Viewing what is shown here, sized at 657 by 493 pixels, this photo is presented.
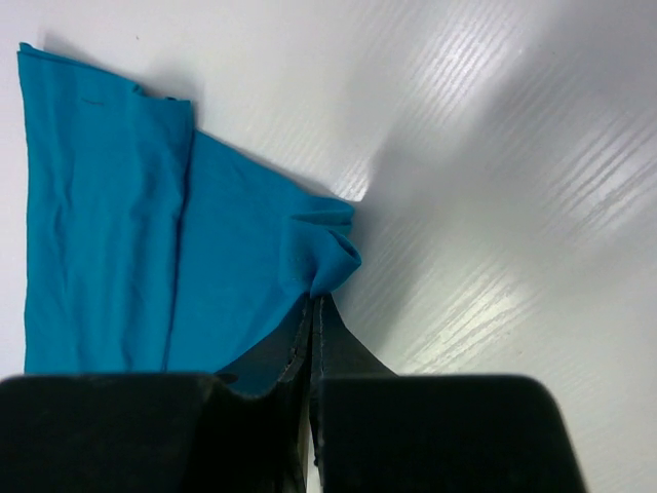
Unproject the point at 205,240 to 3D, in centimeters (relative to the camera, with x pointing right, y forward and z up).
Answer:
(-7.4, 23.9, 0.5)

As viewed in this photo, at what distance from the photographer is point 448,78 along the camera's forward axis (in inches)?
6.68

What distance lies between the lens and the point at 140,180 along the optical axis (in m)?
0.229

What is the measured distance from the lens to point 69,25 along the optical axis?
22.4cm

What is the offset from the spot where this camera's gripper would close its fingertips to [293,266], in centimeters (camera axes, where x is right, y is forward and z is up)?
(-1.1, 2.9, 1.2)

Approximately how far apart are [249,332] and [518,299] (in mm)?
151

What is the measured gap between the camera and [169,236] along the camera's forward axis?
24.1cm

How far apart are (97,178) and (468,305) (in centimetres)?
23.1

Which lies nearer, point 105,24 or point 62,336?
point 105,24

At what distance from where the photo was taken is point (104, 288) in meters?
0.275

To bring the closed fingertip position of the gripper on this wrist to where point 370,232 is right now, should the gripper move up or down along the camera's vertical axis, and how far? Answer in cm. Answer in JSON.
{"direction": "up", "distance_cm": 2.8}

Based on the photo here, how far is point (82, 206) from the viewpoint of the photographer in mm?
262

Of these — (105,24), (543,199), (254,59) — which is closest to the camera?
(543,199)

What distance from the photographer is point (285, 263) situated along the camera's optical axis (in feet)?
0.596

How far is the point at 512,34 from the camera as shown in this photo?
0.515ft

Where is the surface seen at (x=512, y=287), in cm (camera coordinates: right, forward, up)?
(8.5, 18.9, -1.8)

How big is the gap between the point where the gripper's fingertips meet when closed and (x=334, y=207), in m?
0.066

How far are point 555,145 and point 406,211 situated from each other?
6.8 centimetres

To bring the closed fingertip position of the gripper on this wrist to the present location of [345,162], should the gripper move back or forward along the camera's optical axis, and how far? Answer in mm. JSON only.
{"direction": "forward", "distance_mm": 47}

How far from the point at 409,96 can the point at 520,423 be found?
0.168 m

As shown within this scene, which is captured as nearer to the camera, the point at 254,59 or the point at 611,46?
the point at 611,46

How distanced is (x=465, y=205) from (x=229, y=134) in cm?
12.5

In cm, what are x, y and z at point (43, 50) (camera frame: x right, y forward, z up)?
(-16.8, 23.5, 11.7)

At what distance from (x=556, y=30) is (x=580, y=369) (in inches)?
5.88

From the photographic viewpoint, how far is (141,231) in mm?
245

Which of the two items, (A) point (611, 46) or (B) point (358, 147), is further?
(B) point (358, 147)

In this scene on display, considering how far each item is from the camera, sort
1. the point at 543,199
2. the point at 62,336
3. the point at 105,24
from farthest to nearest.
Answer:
the point at 62,336, the point at 105,24, the point at 543,199
